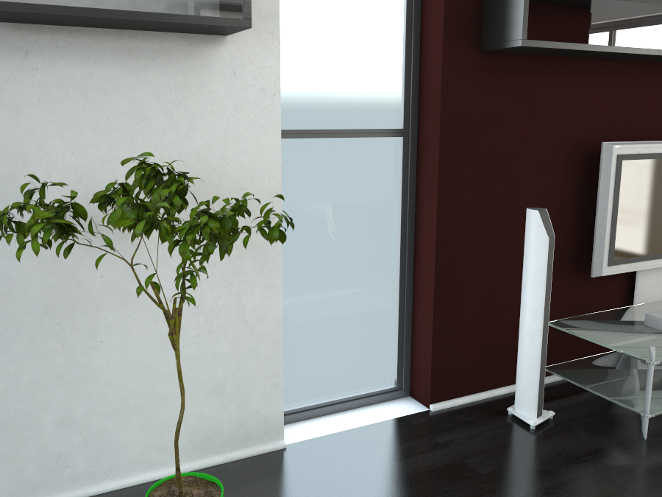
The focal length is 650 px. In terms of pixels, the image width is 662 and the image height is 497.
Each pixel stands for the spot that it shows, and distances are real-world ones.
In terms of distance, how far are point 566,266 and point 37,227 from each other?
10.3ft

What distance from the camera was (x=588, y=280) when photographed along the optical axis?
13.6ft

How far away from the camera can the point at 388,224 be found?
3.63 metres

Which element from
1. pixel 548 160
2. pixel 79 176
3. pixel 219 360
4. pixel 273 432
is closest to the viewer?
pixel 79 176

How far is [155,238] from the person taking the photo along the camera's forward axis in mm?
2831

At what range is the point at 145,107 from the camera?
271 cm

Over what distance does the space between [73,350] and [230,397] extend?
76 cm

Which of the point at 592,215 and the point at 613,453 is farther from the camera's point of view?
the point at 592,215

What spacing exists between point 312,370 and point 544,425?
129 cm

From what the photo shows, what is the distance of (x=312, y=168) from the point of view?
335 cm

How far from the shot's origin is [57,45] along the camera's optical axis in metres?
2.52

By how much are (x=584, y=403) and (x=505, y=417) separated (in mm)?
540

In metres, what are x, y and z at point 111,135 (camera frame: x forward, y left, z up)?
(2.67, 0.90, 0.46)

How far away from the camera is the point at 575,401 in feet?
12.6

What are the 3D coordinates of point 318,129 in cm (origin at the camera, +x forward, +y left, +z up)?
(332, 7, 60)

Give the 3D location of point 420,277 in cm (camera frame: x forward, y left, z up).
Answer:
(369, -51, -16)

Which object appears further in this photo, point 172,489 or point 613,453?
point 613,453

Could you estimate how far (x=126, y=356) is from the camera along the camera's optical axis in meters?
2.87

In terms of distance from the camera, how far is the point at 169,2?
2389 millimetres

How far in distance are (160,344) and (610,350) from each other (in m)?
3.01

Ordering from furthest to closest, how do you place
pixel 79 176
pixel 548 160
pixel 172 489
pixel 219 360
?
pixel 548 160 → pixel 219 360 → pixel 79 176 → pixel 172 489

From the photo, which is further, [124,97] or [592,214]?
[592,214]

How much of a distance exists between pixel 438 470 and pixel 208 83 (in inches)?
81.3
